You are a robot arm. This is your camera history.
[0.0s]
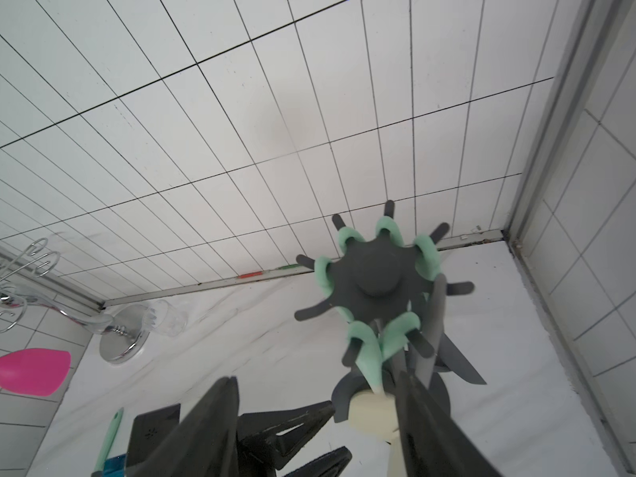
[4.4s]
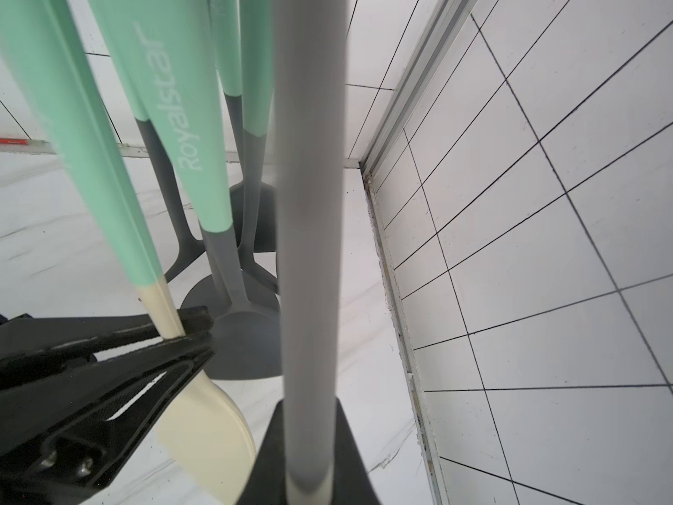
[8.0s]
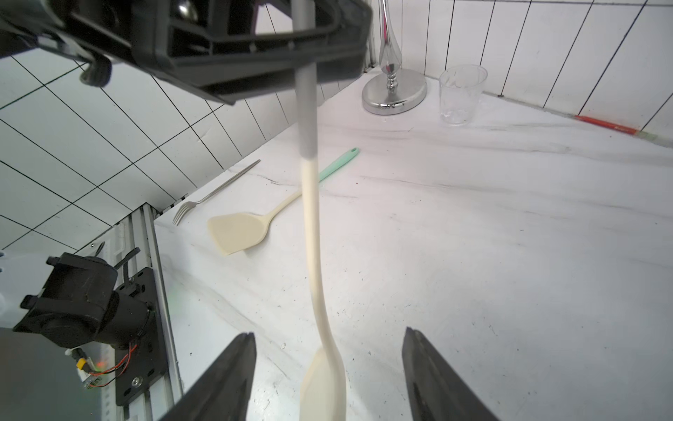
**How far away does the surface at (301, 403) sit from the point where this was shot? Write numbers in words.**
twenty-seven centimetres

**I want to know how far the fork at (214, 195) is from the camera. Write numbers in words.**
fifty-three centimetres

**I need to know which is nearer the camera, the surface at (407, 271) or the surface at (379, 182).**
the surface at (407, 271)

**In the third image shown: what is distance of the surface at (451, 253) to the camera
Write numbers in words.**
thirty-two centimetres

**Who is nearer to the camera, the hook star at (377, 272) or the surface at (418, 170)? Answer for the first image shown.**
the hook star at (377, 272)

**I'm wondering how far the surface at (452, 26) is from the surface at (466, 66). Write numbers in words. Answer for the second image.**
five centimetres

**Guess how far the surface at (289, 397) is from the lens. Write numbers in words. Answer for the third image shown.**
twenty-seven centimetres

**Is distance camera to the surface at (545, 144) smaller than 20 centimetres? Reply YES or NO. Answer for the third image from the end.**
NO

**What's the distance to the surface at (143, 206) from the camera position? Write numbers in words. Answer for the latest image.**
fifty-seven centimetres

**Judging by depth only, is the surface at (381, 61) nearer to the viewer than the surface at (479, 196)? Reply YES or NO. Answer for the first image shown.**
YES

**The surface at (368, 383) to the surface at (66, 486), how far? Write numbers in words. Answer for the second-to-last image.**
thirty-four centimetres

